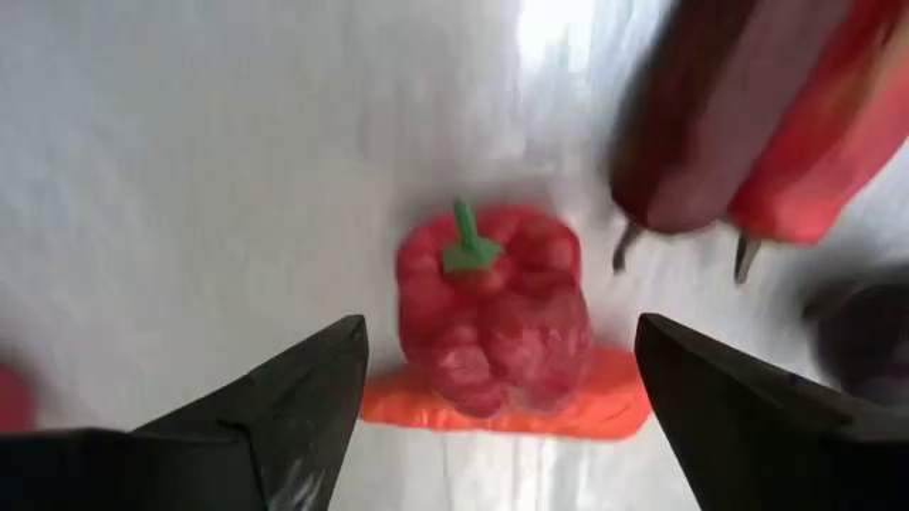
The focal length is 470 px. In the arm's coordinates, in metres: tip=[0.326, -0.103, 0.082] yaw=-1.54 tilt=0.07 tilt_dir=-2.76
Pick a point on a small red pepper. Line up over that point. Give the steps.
Small red pepper: at (489, 307)
Spot straight below the gripper: (488, 264)
Error right in the image ≈ -0.001 m
Error up in the image ≈ -0.009 m
Image right, in the arm's axes = (cos(yaw), sin(yaw)) = (cos(-1.54), sin(-1.54)) = (0.031, -1.000)
Image up, in the arm's axes = (-sin(yaw), cos(yaw)) = (1.000, 0.031)
Move = error right * image right + error up * image up = -0.001 * (0.031, -1.000) + (-0.009) * (1.000, 0.031) = (-0.009, 0.001) m
New position = tip + move = (0.326, -0.103) + (-0.009, 0.001) = (0.317, -0.102) m
Distance to move = sqrt((-0.009)^2 + 0.001^2) = 0.009 m
Lined up already (within 0.02 m)? 0.009 < 0.02, so yes
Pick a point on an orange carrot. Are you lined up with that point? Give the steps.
Orange carrot: at (611, 398)
Spot straight below the gripper: (488, 264)
Error right in the image ≈ 0.052 m
Error up in the image ≈ -0.068 m
Image right, in the arm's axes = (cos(yaw), sin(yaw)) = (cos(-1.54), sin(-1.54)) = (0.031, -1.000)
Image up, in the arm's axes = (-sin(yaw), cos(yaw)) = (1.000, 0.031)
Move = error right * image right + error up * image up = 0.052 * (0.031, -1.000) + (-0.068) * (1.000, 0.031) = (-0.066, -0.054) m
New position = tip + move = (0.326, -0.103) + (-0.066, -0.054) = (0.260, -0.157) m
Distance to move = sqrt((-0.066)^2 + (-0.054)^2) = 0.085 m
Lined up (within 0.02 m)? 0.085 >= 0.02, so no
